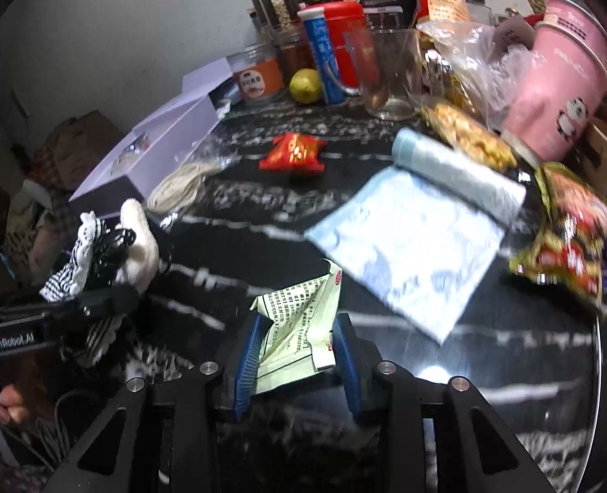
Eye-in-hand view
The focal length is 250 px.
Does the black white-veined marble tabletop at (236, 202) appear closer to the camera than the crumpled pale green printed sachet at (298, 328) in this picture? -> no
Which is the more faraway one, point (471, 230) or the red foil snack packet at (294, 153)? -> the red foil snack packet at (294, 153)
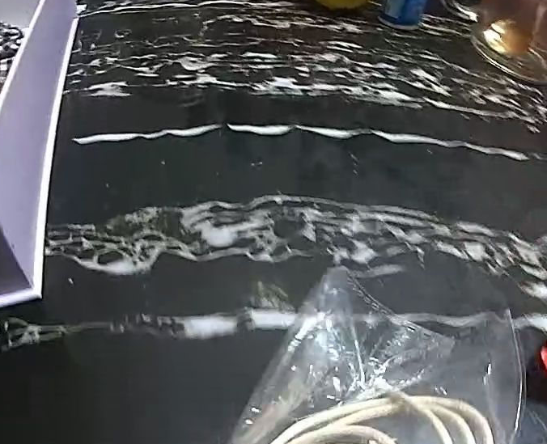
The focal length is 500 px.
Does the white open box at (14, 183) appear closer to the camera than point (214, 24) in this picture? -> yes
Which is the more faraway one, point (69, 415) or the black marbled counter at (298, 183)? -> the black marbled counter at (298, 183)
